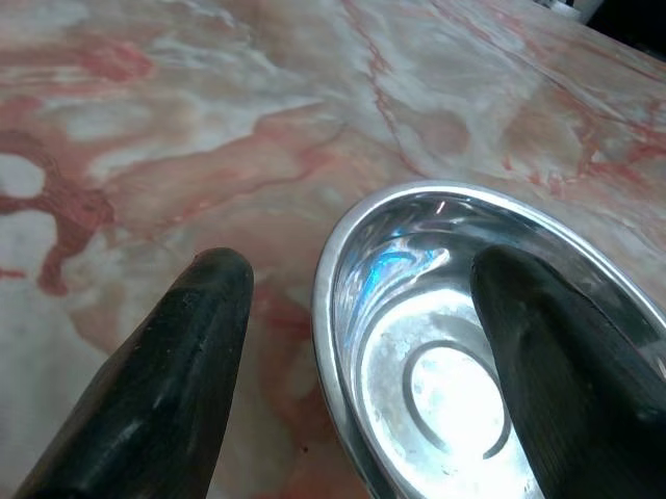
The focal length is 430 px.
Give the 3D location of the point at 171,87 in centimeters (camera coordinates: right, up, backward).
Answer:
(-9.2, 9.1, -23.4)

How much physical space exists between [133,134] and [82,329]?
0.343 feet

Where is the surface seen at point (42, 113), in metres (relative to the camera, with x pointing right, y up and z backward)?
(-0.134, 0.063, -0.192)

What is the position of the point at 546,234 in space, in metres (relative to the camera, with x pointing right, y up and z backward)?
(0.085, 0.007, -0.168)

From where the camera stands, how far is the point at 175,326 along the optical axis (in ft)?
0.218

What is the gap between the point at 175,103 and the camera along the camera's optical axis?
22.6 centimetres

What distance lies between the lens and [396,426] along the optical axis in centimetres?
14.8

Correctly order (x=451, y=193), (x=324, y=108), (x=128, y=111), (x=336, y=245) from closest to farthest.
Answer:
(x=336, y=245) → (x=451, y=193) → (x=128, y=111) → (x=324, y=108)

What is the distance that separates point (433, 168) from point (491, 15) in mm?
436

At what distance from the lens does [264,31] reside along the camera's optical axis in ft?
1.032

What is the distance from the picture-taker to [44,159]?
0.576ft

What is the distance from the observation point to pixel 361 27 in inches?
15.10

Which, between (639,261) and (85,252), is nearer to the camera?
(85,252)

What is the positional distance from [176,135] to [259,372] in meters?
0.130

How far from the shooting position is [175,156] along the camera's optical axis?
7.91 inches

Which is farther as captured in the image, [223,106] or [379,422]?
[223,106]

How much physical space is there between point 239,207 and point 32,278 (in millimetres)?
83

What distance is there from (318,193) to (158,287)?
9.4cm

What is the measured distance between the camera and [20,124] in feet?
0.603

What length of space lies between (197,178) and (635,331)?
19.1 cm

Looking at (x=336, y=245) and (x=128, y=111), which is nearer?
(x=336, y=245)

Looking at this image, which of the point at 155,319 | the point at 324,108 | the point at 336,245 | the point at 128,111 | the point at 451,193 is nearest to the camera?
the point at 155,319

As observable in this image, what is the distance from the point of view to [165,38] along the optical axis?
0.868 ft
